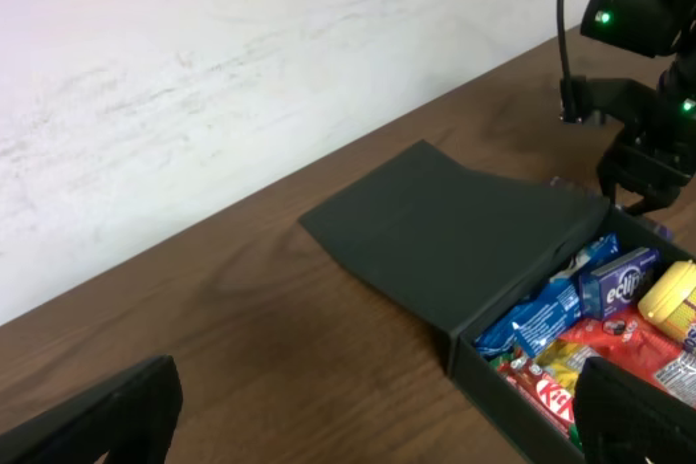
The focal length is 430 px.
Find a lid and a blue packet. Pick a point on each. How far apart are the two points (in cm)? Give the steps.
Lid: at (680, 279), depth ~ 32.6 cm
Blue packet: at (542, 317), depth ~ 35.5 cm
Gap across the image ~ 10.1 cm
Depth gap = 35.5 - 32.6 = 2.9 cm
Straight-line distance = sqrt(gap across the image**2 + depth gap**2) = sqrt(10.1**2 + 2.9**2) = 10.5 cm
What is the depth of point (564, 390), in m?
0.306
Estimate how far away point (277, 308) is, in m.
0.437
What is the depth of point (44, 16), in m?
0.335
